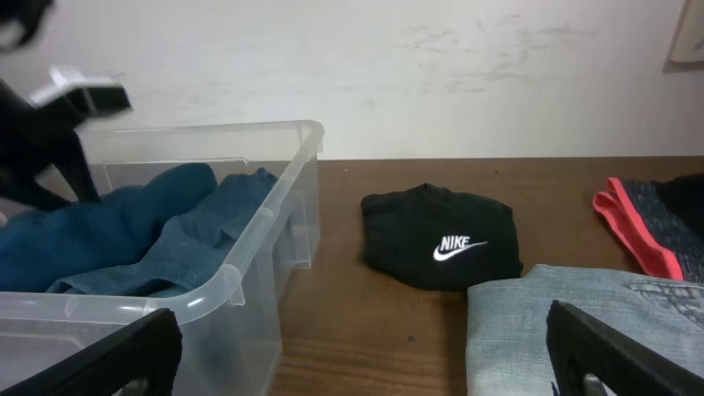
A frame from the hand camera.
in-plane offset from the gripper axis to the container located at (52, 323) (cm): 14 to the left, then 6 down
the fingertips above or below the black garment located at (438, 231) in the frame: below
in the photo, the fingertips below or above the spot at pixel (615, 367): above
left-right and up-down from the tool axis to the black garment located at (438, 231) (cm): 9 to the right, then 11 down
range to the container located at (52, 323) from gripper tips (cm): 16
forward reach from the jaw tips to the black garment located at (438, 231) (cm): 25
